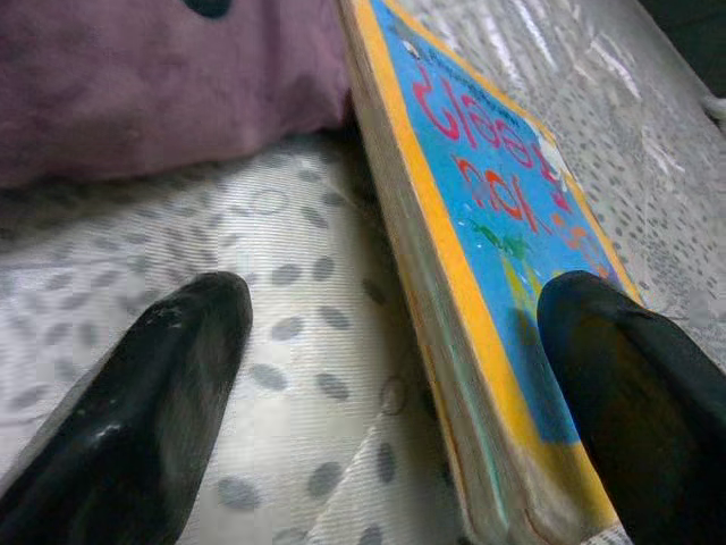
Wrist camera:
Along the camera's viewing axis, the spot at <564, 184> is 22.7 cm out.
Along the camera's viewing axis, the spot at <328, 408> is 10.7 cm out.
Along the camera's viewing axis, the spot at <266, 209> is 13.0 cm out.
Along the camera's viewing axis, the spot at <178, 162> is 11.2 cm out.
